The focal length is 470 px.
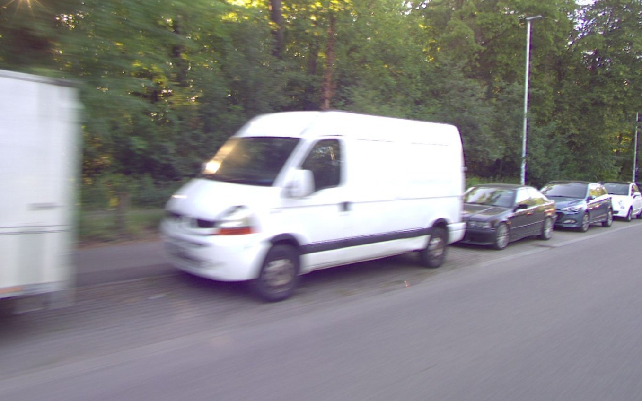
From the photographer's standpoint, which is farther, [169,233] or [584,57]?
[584,57]

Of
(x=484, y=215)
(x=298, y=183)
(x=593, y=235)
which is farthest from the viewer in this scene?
(x=593, y=235)

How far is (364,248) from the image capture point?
6.91 m

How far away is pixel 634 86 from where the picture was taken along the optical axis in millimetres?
30397

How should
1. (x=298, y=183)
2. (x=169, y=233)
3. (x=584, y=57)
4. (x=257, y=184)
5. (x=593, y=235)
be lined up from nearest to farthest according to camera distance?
(x=257, y=184) < (x=169, y=233) < (x=298, y=183) < (x=593, y=235) < (x=584, y=57)

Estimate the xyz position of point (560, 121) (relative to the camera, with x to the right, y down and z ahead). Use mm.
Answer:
(14946, -4830, 31122)

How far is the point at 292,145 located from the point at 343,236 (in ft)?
4.68

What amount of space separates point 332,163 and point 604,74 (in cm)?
3075

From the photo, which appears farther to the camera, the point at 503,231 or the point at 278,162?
the point at 503,231

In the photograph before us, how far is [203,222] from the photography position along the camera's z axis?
5698 millimetres

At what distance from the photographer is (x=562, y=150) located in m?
30.2

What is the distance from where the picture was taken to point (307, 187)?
6.11m

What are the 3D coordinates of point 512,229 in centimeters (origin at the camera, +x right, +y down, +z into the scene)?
(418, 60, 1095)

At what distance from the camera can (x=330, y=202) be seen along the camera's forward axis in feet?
20.9

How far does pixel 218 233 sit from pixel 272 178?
36.7 inches

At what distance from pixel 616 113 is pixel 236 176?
105ft

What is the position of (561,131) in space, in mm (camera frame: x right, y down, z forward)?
(14974, -4209, 31116)

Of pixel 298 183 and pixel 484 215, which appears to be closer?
pixel 298 183

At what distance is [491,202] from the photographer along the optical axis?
11.3 m

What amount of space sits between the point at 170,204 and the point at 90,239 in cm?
296

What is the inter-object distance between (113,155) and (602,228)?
666 inches

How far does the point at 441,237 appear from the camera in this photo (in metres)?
8.42

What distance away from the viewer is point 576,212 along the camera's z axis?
47.9ft
